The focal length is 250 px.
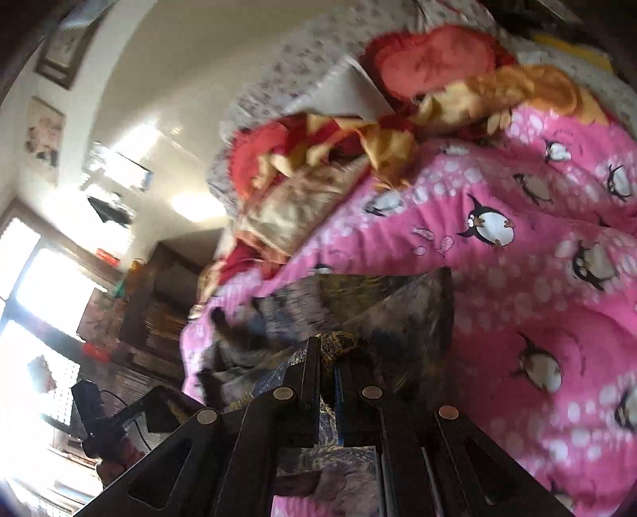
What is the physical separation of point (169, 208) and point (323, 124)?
1.403 metres

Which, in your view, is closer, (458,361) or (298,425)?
(298,425)

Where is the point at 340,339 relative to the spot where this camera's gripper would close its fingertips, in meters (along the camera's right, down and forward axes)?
(0.008, -0.010, -0.018)

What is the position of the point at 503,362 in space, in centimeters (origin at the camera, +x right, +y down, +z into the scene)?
(14.7, 6.4, 15.0)

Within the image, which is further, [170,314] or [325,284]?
[170,314]

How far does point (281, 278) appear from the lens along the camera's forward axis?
347mm

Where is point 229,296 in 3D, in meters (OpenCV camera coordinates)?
(-0.175, 0.028, 0.451)

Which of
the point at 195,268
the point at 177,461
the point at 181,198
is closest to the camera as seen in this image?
the point at 177,461

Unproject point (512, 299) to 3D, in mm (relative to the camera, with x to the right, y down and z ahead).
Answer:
(164, 14, 162)

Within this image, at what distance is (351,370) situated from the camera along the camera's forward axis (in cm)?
9.5

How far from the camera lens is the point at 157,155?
40.66 inches

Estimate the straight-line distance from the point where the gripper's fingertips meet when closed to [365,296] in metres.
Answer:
0.099

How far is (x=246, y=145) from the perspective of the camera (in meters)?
0.667

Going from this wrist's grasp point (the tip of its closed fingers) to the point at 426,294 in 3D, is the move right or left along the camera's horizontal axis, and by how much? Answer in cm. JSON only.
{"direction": "right", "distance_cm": 7.3}

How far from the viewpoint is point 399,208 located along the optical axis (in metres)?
0.240

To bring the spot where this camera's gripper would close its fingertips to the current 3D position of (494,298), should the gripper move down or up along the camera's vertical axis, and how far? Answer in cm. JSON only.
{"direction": "up", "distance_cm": 2.3}

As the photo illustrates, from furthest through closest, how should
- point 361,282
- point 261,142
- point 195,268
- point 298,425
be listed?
point 195,268, point 261,142, point 361,282, point 298,425

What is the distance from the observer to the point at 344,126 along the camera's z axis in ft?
1.270

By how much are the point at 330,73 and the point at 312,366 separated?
79.5cm

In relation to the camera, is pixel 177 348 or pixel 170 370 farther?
pixel 170 370

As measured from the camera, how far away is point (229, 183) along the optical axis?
0.879 m

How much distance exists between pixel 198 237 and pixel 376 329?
67.44 inches

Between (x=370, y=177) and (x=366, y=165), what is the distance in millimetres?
18

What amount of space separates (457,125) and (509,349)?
303 mm

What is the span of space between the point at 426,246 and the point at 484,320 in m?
0.088

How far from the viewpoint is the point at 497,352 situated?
0.512 feet

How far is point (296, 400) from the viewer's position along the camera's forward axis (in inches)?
2.99
